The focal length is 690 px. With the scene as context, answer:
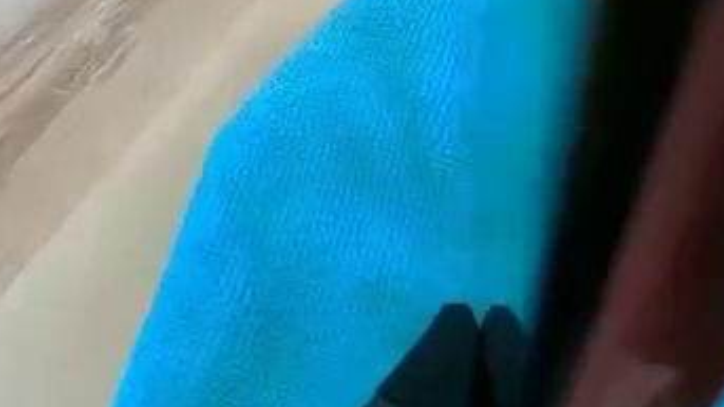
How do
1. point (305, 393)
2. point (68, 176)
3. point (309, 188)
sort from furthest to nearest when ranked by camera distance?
point (68, 176) → point (309, 188) → point (305, 393)

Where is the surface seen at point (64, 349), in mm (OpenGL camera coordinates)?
(-70, -35, -170)

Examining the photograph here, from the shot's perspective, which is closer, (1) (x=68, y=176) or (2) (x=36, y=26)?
(1) (x=68, y=176)

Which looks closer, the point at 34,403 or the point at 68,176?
the point at 34,403

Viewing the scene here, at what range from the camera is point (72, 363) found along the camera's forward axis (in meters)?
0.168

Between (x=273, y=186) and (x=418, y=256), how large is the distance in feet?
0.134

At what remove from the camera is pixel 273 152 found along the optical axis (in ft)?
0.589

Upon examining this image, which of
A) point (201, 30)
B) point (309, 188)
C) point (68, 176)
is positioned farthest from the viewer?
point (201, 30)

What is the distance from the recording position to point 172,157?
19.8 cm

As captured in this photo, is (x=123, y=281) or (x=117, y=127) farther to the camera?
(x=117, y=127)

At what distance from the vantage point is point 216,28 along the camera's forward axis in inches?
8.80

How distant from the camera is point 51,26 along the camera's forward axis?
8.96 inches

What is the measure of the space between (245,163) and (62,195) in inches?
2.09

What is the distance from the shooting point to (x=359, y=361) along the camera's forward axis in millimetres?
155

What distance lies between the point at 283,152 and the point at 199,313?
46 mm

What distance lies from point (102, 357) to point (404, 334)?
7.2cm

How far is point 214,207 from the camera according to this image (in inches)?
6.86

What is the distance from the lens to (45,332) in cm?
17.3

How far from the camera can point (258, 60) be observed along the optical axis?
0.708 feet

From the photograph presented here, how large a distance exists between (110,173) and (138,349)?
5.8 cm

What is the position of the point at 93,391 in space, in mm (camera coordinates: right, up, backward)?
(-61, -44, -165)

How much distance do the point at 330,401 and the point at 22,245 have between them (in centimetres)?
9.3

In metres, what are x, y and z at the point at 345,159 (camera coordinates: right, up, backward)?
(-0.004, 0.011, -0.177)
